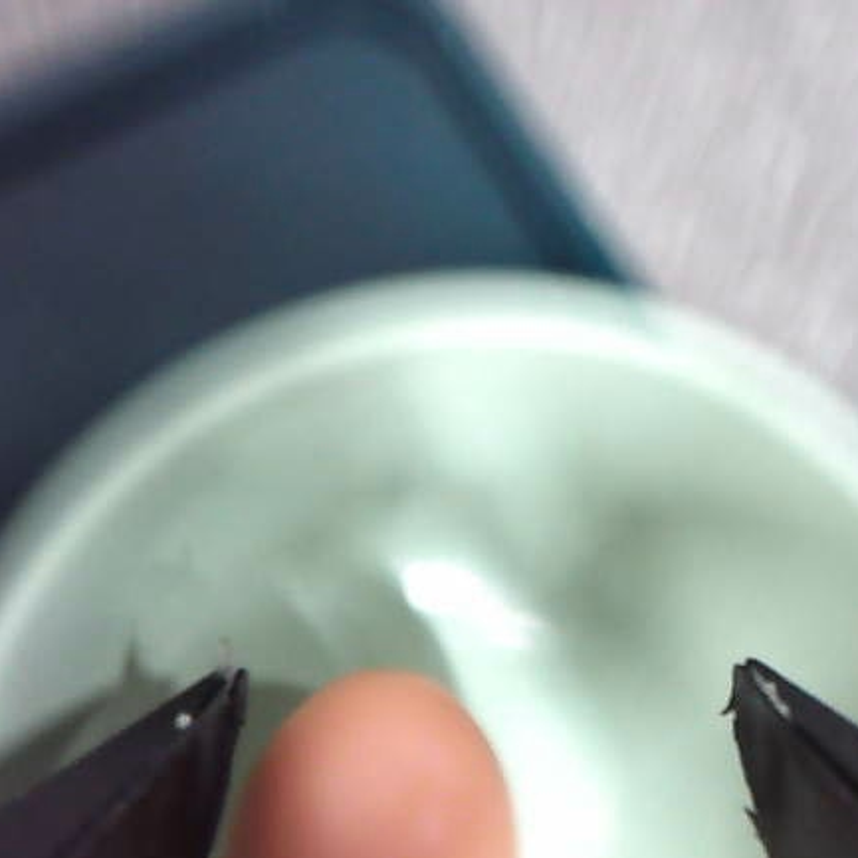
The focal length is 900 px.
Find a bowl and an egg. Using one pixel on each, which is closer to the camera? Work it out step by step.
Bowl: at (543, 494), depth: about 15.5 cm
Egg: at (373, 837), depth: about 11.0 cm
Depths: 11.0 < 15.5
Answer: egg
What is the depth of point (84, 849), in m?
0.083
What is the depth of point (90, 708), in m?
0.125
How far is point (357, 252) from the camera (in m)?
0.182
